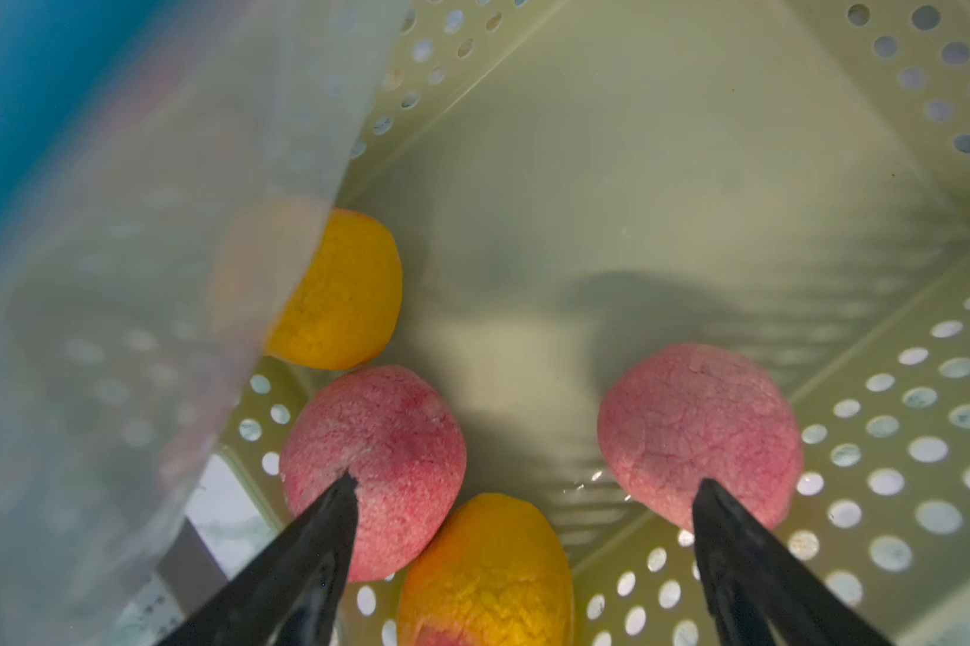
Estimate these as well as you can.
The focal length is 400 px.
[request] You're looking through the wrist camera. How would you move to aim straight at the basket near (638, 126)? No need to be exact.
[reply] Right by 5 cm, up by 6 cm.
[request] How far forward along the gripper's pointing direction does the basket near (638, 126) sit relative to the gripper's fingertips? No need to be exact.
[reply] 12 cm.
